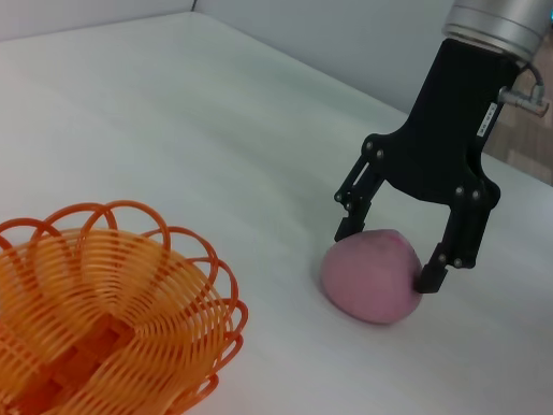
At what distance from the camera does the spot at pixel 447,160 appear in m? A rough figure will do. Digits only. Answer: 0.38
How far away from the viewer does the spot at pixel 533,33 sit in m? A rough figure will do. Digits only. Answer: 0.36
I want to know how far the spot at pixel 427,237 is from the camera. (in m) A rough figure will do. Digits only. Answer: 0.56
